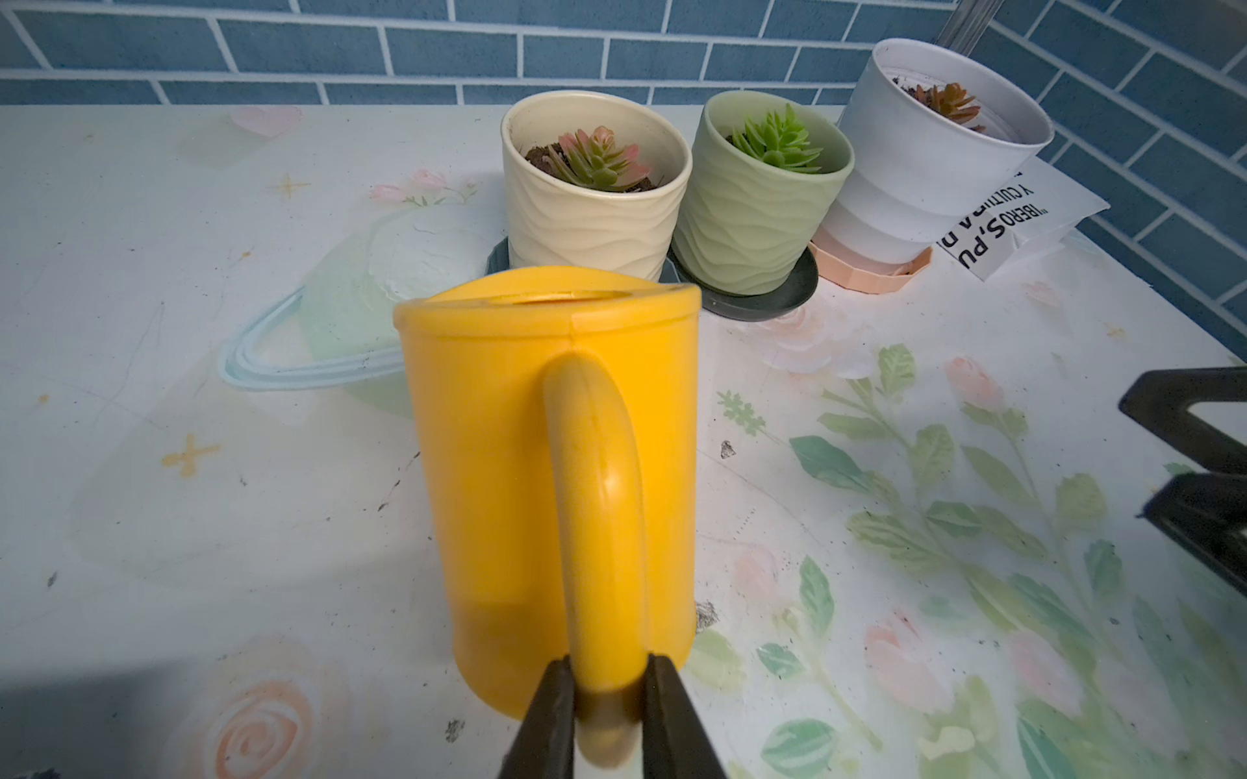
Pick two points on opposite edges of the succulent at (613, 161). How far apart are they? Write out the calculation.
Real span ≈ 5.0 cm
Opposite edges: (561, 148), (649, 171)
Span in pixels = √((649 - 561)² + (171 - 148)²) = 91 px
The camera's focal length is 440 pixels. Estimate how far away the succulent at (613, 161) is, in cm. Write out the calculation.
Depth = focal length · real span / span in pixels = 440 · 5.0 / 91 = 24.2 cm
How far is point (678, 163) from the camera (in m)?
0.244
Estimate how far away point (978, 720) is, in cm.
21.0
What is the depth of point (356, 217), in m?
0.327
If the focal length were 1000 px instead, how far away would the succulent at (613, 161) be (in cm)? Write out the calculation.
Depth = focal length · real span / span in pixels = 1000 · 5.0 / 91 = 54.9 cm
